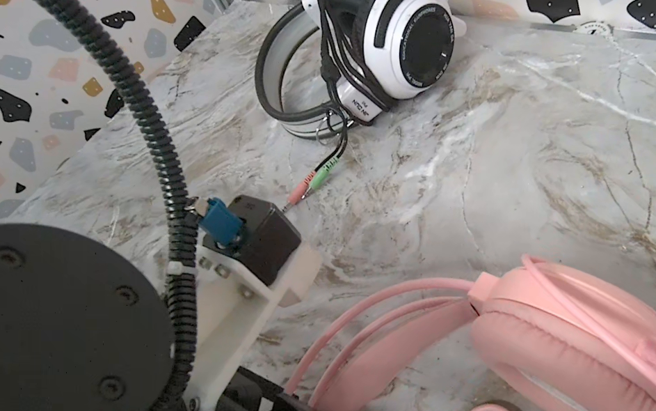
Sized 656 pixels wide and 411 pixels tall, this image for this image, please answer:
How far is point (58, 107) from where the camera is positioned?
2.375 feet

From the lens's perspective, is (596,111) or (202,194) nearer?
(596,111)

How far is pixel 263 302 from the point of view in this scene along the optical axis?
22.1cm

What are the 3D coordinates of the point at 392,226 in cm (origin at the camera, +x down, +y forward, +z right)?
(1.7, 37.8, 5.4)

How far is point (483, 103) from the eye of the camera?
0.421 metres

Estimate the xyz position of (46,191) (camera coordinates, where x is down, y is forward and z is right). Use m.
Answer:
(-0.009, 0.639, -0.315)

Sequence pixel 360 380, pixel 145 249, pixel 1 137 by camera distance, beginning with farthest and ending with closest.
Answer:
pixel 1 137 > pixel 145 249 > pixel 360 380

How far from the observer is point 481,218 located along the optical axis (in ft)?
1.132

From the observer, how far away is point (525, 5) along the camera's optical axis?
492 millimetres

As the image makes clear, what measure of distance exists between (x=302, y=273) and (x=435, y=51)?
0.273 meters

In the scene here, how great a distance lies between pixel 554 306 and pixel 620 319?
0.092 ft

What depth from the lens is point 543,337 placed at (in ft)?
0.622

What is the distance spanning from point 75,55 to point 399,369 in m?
0.632

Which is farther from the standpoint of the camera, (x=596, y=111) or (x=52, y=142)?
(x=52, y=142)

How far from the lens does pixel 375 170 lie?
0.428 m

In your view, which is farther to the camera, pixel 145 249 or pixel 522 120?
pixel 145 249

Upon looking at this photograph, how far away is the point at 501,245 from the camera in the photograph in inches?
12.69

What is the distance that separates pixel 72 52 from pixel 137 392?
677mm

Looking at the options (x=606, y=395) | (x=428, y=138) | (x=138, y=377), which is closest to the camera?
(x=138, y=377)

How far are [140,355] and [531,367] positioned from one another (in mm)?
154

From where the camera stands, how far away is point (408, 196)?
1.282ft

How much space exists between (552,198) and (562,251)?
0.153 ft

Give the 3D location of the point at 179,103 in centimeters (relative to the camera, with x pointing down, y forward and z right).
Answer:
(-11.3, 64.8, -17.2)
